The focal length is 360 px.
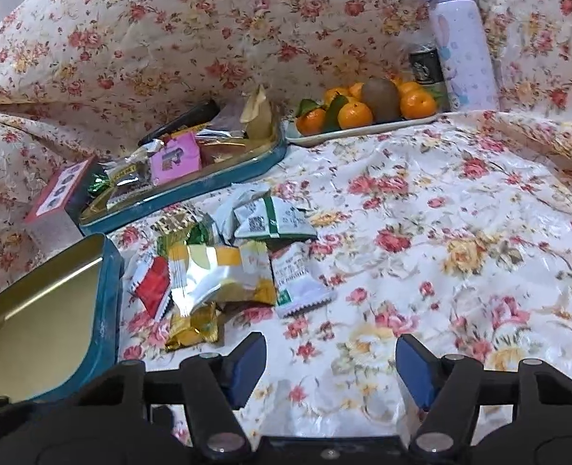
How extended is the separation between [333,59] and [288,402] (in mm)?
449

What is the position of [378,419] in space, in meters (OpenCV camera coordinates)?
(0.044, 0.093, 0.155)

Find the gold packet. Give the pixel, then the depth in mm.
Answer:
[191,329], 232 mm

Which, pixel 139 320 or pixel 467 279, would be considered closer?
pixel 467 279

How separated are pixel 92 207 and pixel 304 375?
385 mm

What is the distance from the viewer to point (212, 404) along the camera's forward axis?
6.7cm

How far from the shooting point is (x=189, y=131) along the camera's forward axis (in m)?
0.446

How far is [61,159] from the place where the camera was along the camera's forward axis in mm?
540

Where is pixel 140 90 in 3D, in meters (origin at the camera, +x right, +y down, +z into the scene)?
(-0.232, -0.222, 0.496)

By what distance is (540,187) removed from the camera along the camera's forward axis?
0.793 feet

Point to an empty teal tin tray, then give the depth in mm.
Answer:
[105,302], 274 mm

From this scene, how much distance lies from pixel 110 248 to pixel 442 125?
375 millimetres

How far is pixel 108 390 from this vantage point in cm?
7.4

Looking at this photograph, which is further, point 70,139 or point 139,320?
point 70,139

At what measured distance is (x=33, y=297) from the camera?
0.371 metres

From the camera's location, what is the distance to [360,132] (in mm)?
388

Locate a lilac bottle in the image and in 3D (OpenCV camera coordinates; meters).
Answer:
[460,42], at (0.191, -0.223, 0.331)

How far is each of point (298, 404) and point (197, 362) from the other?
11.1cm

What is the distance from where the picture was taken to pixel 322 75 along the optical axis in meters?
0.492

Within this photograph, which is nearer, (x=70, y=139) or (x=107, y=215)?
(x=107, y=215)
